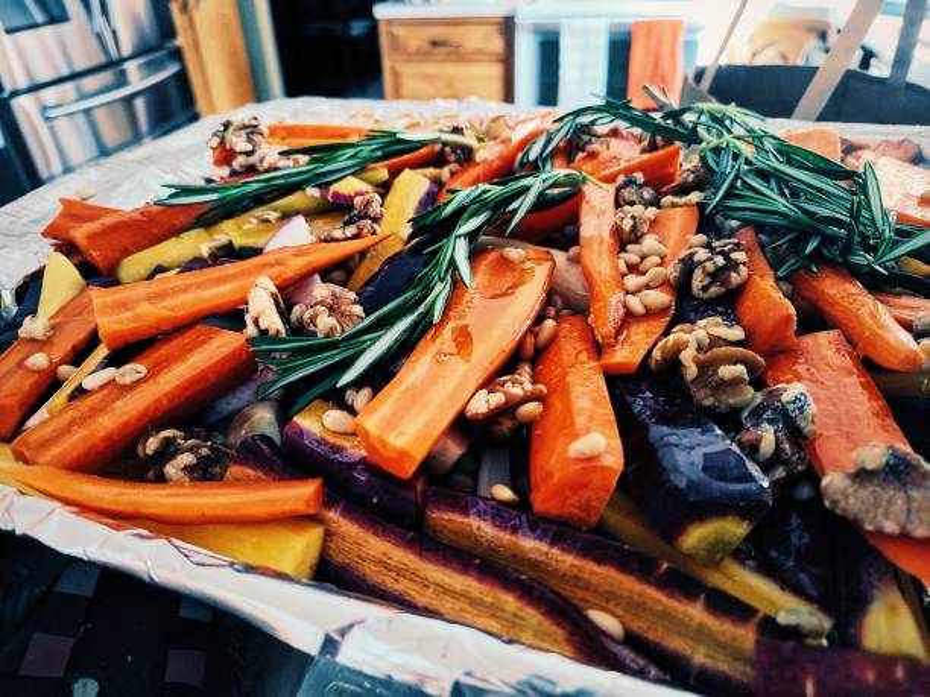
A string stretched from the wooden cabinet at x=447, y=58 to the wooden drawer at x=447, y=38 would measure 7 cm.
The true length of the wooden drawer at x=447, y=38, not its pixel size, is 43 cm.
